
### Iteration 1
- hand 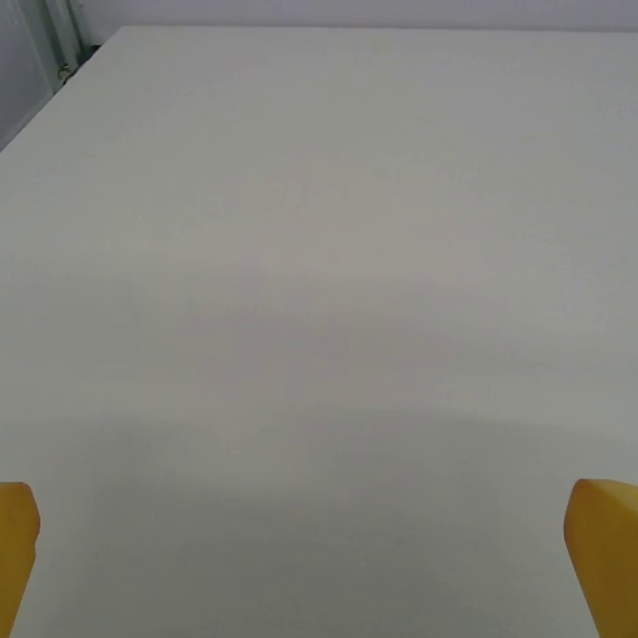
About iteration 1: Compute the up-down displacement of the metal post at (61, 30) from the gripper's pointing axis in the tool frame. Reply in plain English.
3.6 inches up.


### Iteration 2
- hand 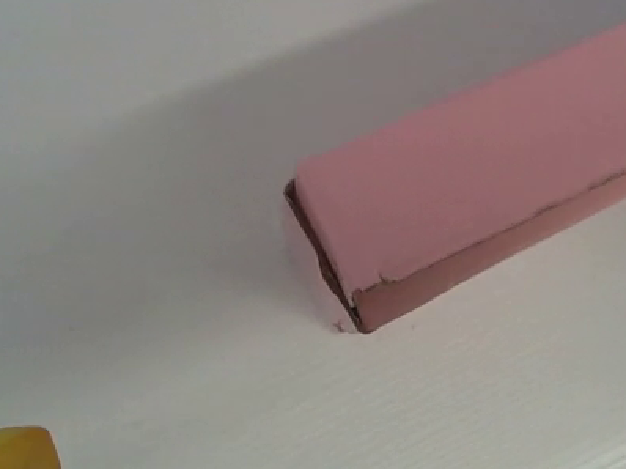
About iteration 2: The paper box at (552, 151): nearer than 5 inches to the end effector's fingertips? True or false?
true

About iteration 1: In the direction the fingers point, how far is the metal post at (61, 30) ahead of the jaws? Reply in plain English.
Something like 15.3 inches.

